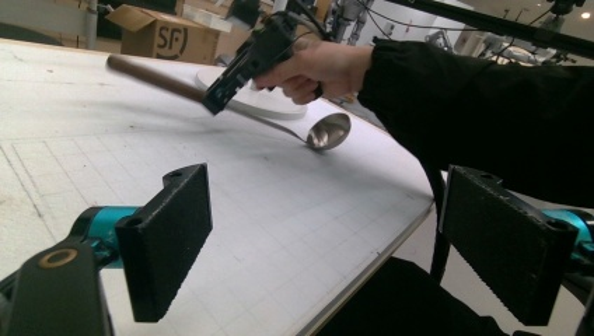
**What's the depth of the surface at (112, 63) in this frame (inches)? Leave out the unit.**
14.1

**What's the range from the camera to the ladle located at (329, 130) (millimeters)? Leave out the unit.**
433

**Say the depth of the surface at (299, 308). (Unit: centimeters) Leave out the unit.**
19.0

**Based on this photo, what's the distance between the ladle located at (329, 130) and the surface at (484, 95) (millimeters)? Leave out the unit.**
190

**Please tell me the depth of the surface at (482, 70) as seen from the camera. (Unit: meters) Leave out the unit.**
0.334

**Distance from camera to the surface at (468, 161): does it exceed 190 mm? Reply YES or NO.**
YES.

